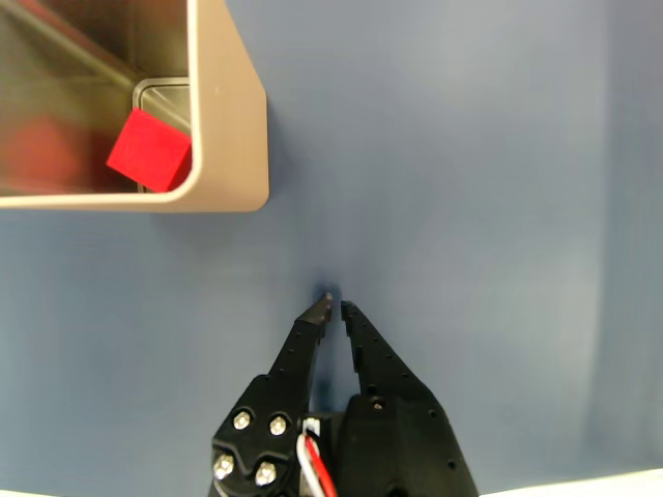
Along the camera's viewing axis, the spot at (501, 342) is 16 cm out.
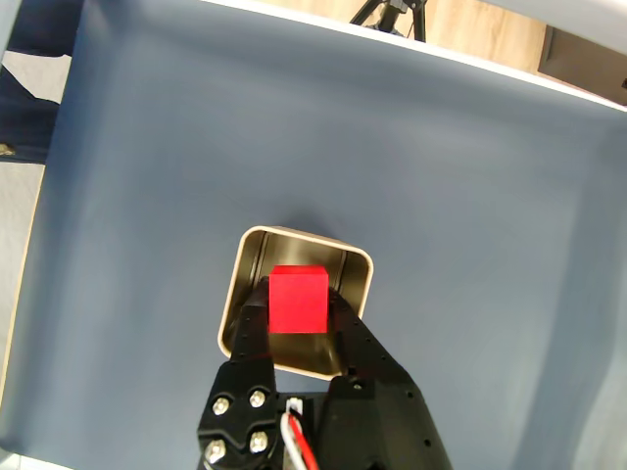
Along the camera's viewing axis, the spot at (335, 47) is 20 cm out.
